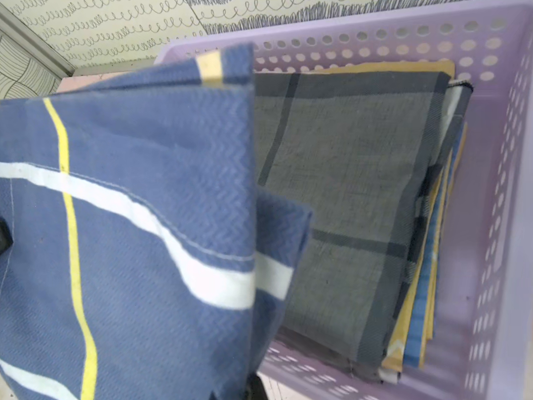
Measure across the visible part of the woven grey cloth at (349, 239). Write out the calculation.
True span: about 19.8 cm
Endpoints: (348, 360), (352, 74)
Apparent span = sqrt((352 - 348)^2 + (360 - 74)^2) = 286 px
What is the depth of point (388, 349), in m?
0.201
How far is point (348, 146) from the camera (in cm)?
25.2
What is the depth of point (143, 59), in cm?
57.2
